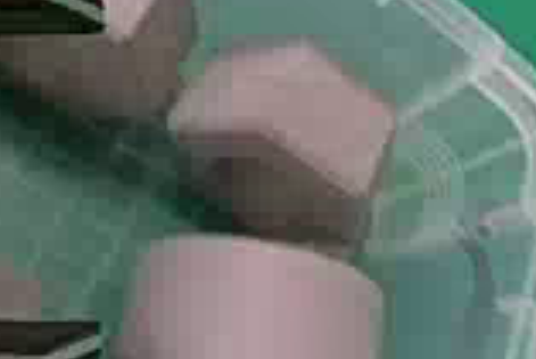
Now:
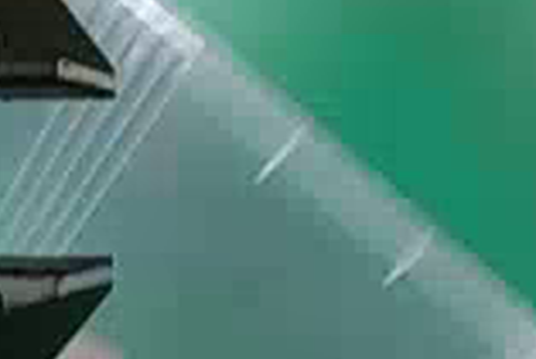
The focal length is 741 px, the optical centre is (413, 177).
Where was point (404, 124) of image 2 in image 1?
out of view
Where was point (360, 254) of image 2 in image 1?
out of view
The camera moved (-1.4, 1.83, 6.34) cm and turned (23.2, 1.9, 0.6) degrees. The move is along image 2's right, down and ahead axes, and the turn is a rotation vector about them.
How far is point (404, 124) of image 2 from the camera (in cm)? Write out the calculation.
Same point in image 1: out of view, so can't triangulate
Depth ≈ 51.5 cm
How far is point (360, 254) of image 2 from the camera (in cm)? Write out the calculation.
Same point in image 1: out of view, so can't triangulate
Depth ≈ 21.8 cm
